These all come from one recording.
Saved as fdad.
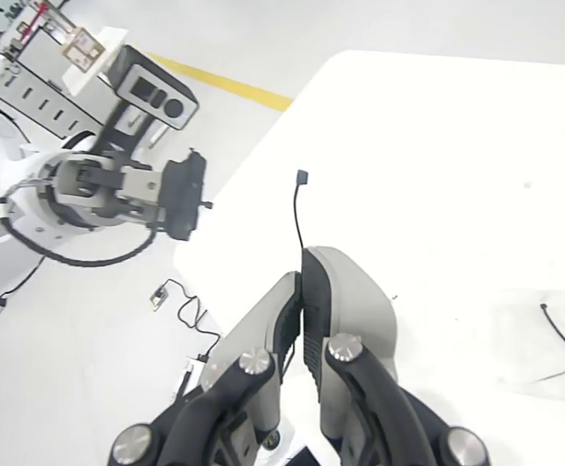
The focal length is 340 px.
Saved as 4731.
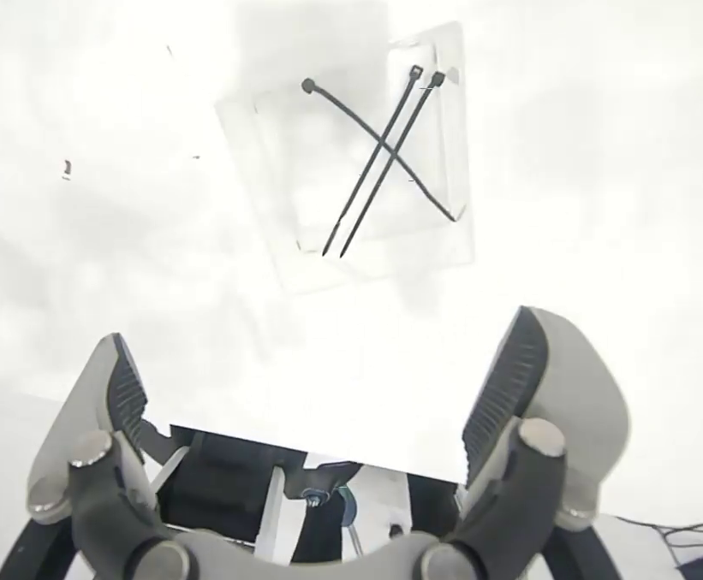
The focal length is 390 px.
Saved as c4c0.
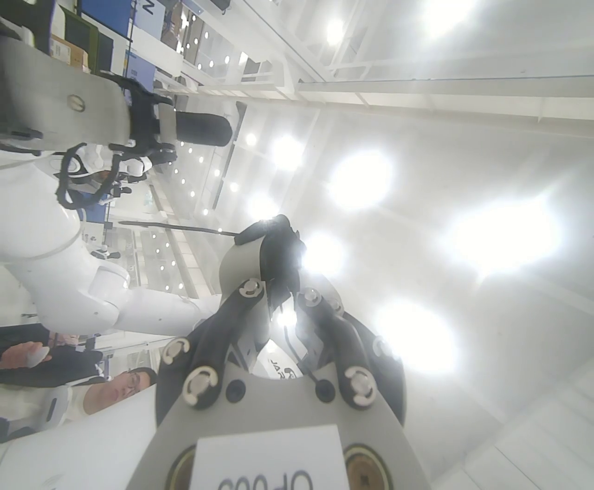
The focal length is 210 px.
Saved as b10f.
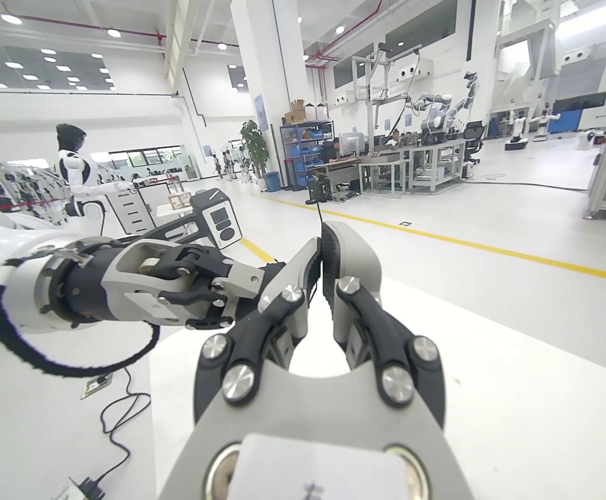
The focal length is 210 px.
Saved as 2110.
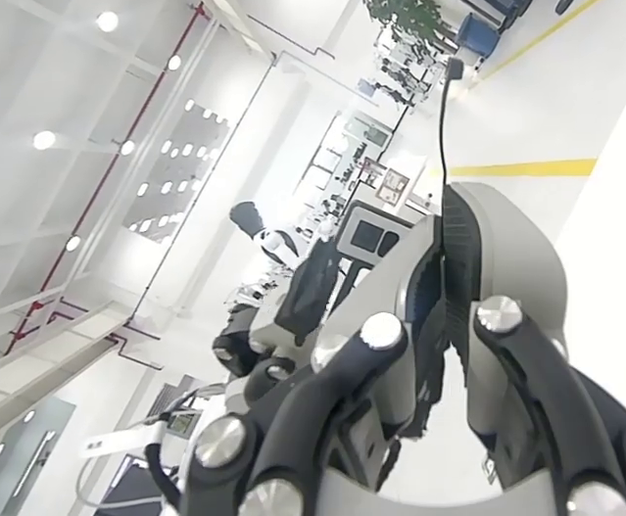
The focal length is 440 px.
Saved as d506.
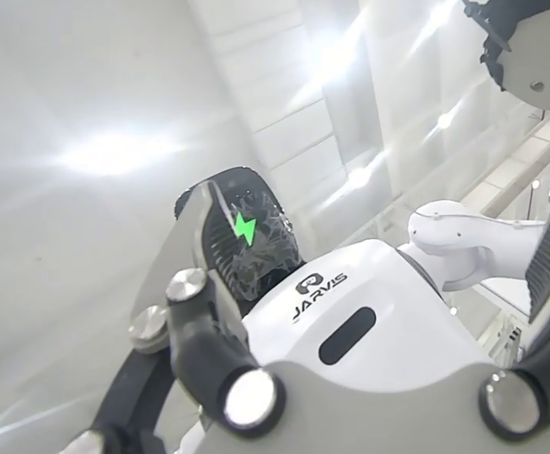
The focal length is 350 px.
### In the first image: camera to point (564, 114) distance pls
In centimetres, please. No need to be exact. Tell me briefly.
Depth: 41 cm.

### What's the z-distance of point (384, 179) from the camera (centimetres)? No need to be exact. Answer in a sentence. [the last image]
That's 579 cm.

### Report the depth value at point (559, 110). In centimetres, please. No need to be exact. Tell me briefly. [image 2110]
243 cm, roughly.

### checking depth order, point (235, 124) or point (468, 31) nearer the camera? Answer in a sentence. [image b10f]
Point (468, 31) is the nearer one.

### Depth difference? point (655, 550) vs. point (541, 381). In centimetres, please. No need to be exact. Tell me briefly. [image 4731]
Looks like 155 cm.

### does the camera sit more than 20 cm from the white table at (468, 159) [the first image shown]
Yes.

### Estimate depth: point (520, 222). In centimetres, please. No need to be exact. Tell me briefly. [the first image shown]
About 38 cm.

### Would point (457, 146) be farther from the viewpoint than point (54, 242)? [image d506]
Yes.

